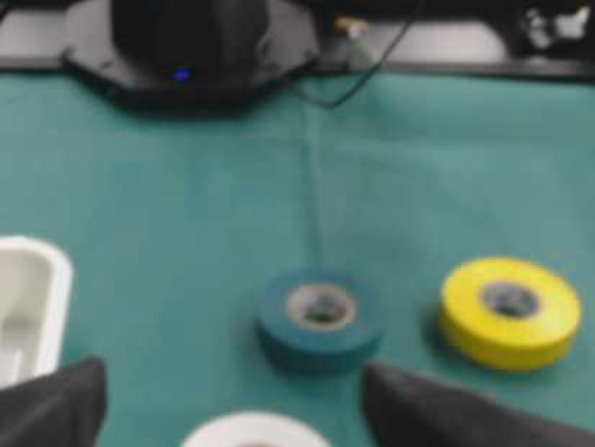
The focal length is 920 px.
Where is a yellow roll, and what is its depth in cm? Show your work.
Position in the image: (510, 313)
Edge pixels: (441, 299), (577, 329)
Size in the image = √((577 - 441)² + (329 - 299)²) = 139 px
Real size ≈ 7.4 cm
Distance = focal length · real size / size in the image = 920 · 7.4 / 139 = 49.0 cm
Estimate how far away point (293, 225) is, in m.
0.592
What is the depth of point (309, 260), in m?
0.566
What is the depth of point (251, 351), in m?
0.503
